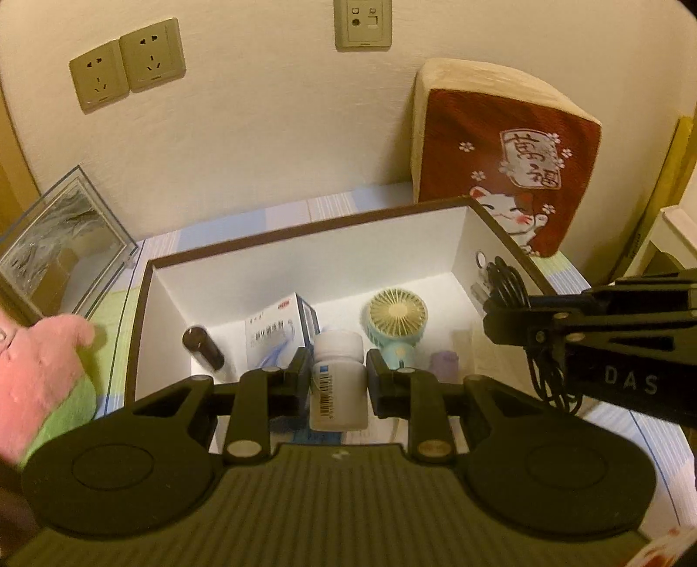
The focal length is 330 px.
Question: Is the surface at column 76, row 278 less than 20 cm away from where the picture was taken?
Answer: no

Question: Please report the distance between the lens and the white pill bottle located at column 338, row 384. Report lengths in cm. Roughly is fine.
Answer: 13 cm

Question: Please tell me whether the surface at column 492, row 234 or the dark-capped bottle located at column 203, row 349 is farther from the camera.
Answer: the surface at column 492, row 234

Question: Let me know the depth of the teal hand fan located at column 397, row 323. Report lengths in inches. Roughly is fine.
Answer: 13 in

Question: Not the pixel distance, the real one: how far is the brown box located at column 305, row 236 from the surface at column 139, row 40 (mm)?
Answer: 365 mm

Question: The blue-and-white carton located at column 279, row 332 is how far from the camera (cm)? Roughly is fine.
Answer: 30 cm

